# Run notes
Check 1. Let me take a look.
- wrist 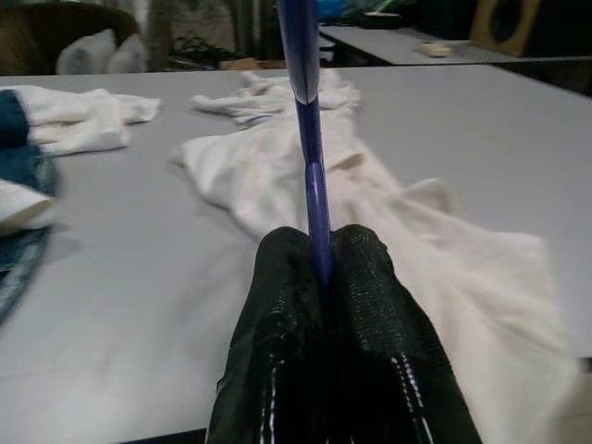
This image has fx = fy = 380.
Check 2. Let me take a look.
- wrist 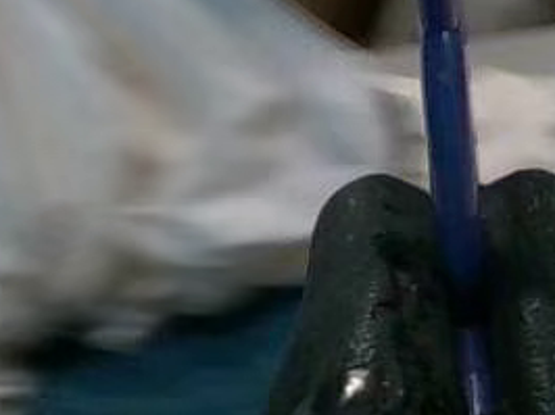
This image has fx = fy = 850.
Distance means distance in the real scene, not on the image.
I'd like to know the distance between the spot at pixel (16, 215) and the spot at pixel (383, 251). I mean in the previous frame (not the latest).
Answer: 0.262 meters.
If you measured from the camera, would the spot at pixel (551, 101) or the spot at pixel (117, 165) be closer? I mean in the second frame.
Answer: The spot at pixel (117, 165).
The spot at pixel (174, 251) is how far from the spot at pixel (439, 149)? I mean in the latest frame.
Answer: 0.258 meters.
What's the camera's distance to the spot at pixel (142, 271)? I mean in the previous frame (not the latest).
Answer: 0.250 meters.
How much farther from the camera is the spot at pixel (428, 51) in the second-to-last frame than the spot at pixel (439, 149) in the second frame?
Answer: 0.804 meters.
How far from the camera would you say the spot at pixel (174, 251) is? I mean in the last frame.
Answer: 0.336 meters.
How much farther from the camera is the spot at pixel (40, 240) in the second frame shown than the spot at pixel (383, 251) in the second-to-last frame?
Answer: 0.261 meters.
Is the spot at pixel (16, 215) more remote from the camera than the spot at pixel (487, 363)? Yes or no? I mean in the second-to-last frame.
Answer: Yes.
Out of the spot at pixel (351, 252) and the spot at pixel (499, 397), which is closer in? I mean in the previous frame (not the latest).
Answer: The spot at pixel (351, 252).
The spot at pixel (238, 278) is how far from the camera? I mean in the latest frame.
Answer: 0.350 meters.
